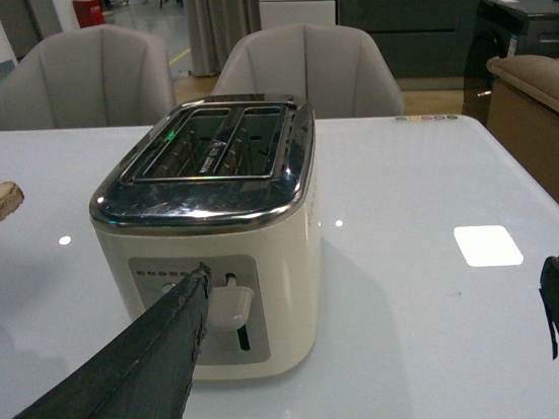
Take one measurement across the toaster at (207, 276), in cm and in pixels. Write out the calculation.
Real span ≈ 27.3 cm
Opposite edges: (197, 100), (214, 381)
Span in pixels = √((214 - 197)² + (381 - 100)²) = 282 px
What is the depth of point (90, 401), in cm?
6.1
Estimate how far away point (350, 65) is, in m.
1.03
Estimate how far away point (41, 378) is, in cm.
36.6
